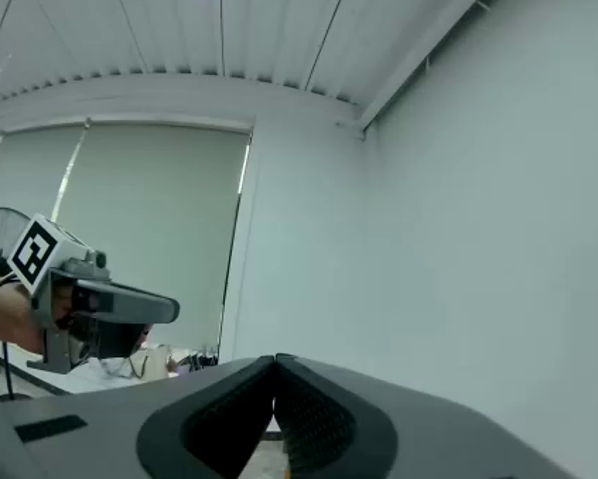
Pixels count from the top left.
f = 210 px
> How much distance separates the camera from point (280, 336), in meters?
1.364
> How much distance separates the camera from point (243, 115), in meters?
1.677
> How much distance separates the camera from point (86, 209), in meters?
1.294
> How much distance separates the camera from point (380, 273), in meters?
1.472
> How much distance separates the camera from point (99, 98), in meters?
1.349
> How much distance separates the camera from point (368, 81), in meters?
1.670
